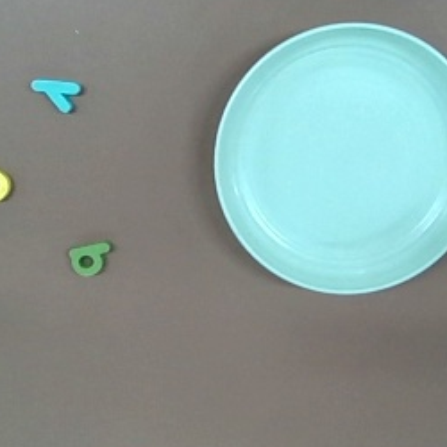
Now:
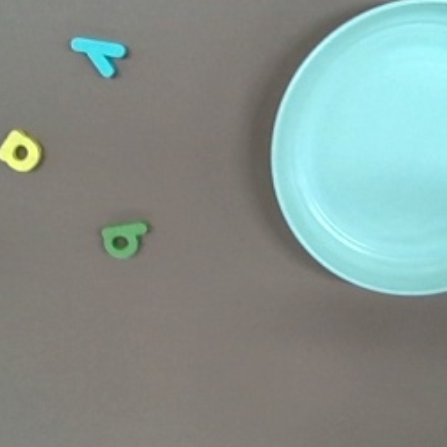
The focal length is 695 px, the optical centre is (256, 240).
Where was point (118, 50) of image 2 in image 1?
[74, 88]
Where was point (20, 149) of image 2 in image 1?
out of view
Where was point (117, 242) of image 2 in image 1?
[83, 261]
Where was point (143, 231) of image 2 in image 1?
[107, 250]
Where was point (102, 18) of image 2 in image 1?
[58, 61]
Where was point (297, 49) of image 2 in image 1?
[233, 77]
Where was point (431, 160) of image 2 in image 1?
[362, 169]
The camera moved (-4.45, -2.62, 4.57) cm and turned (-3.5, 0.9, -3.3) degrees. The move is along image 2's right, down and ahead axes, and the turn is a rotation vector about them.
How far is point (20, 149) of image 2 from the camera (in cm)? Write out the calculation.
In image 1: out of view, so can't triangulate
Depth by eye: about 47.9 cm
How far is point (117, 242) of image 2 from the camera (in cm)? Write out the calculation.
In image 1: (83, 261)
Lens distortion: small
Without the rotation = (83, 261) rotated by (3.5, -0.9, 3.3) degrees = (72, 208)
Shift in x = 72 - 117 = -45 px
Pixels from centre = 72 - 256 = -184 px
Depth = (focal length * move right - pixels from centre * move ahead) / shift = (695 * (-4.45) - (-184) * 4.57) / (-45) = (-3092.75 - (-840.88)) / (-45) = -2251.87 / (-45) = 50.0 cm
